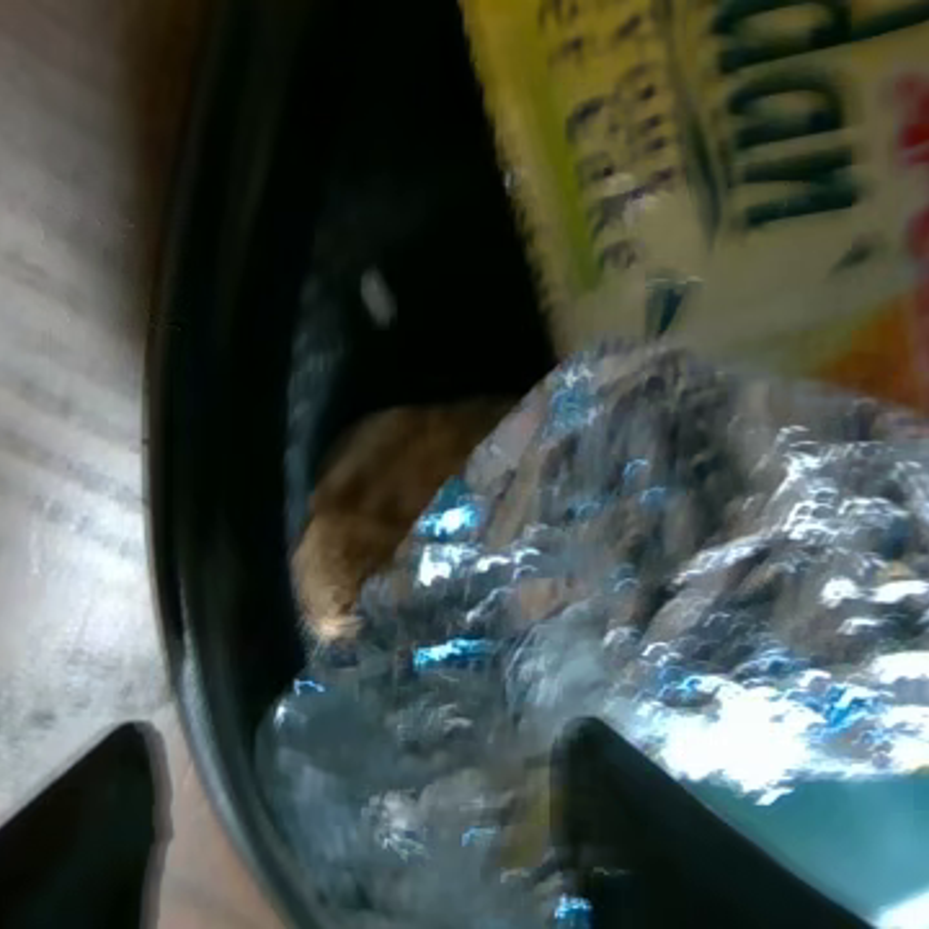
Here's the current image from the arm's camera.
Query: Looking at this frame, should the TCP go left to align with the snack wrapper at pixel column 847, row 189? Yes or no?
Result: No
